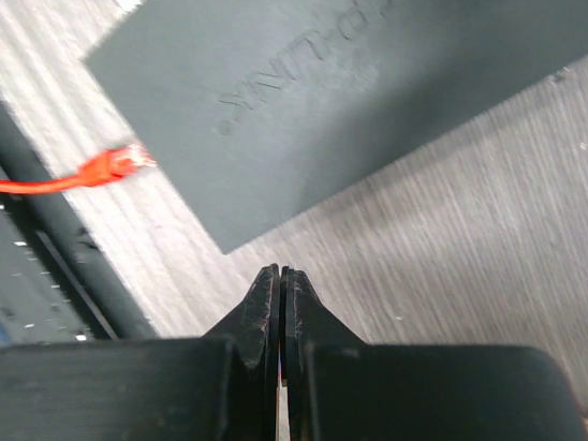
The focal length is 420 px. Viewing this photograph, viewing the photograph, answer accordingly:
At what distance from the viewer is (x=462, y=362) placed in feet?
0.11

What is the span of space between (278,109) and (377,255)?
87 mm

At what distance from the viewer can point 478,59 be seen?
0.14m

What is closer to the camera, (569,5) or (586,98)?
(569,5)

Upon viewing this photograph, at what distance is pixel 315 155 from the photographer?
0.532 ft

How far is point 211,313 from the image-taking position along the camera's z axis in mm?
234

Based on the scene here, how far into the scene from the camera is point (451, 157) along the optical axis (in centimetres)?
18.1

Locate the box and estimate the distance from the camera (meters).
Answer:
[346, 78], 0.149 meters

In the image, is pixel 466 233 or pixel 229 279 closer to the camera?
pixel 466 233

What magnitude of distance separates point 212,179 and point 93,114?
0.08m

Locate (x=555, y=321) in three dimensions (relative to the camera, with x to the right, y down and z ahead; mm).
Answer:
(126, 49, 200)

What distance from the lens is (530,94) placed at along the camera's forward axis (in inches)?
6.59

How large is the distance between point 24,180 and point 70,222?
0.115ft

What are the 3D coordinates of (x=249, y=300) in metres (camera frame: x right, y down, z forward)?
(-0.011, 0.021, 0.108)

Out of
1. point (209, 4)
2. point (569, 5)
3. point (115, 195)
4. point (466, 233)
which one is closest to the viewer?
point (569, 5)

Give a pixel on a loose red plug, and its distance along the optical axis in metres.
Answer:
(121, 164), 0.196 metres

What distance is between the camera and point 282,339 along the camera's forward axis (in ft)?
0.28

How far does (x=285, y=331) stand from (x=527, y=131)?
0.466 ft

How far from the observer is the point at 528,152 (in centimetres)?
17.5
